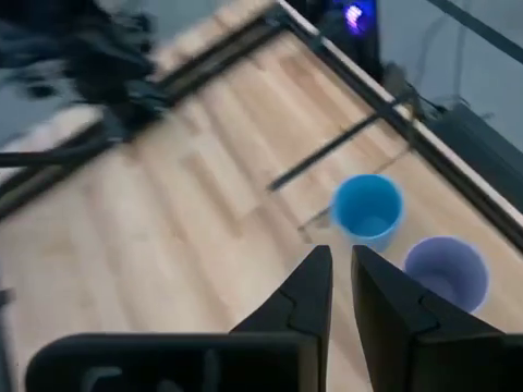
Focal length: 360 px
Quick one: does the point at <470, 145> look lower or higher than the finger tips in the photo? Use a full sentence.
In the photo, the point at <470, 145> appears higher than the finger tips.

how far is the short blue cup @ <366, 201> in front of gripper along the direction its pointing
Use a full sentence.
The approach-axis offset between the TCP and the short blue cup @ <366, 201> is 0.315m.

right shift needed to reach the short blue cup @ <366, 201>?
Yes.

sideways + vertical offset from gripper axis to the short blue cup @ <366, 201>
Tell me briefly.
Go 0.056m to the right and 0.102m down.

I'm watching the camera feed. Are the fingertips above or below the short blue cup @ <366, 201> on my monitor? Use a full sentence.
The fingertips appear below the short blue cup @ <366, 201> in the picture.

